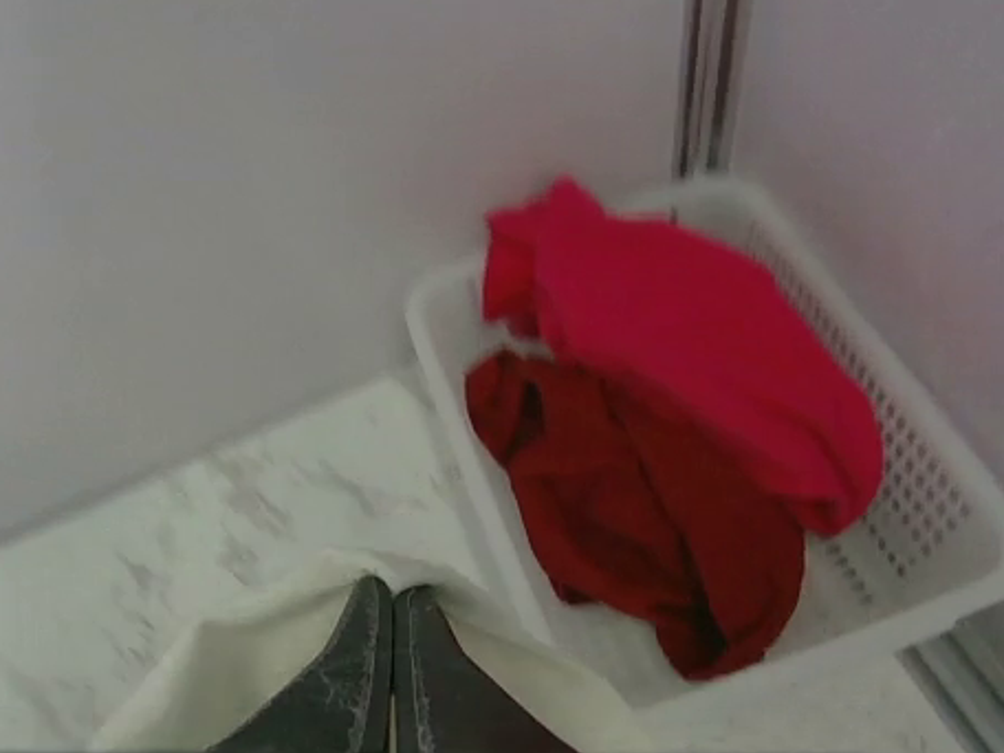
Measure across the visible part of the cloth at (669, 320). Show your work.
Actual size ≈ 29.9 cm
Edges: (503, 212), (882, 460)
Apparent size = √((882 − 503)² + (460 − 212)²) = 453 px
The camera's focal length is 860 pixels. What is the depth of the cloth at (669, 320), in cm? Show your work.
Distance = focal length × actual size ÷ apparent size = 860 × 29.9 ÷ 453 = 56.8 cm
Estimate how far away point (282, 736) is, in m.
0.083
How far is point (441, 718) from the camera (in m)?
0.087
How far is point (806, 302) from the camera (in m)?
0.578
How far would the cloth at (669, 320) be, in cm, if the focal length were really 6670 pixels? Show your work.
Distance = focal length × actual size ÷ apparent size = 6670 × 29.9 ÷ 453 = 440.2 cm
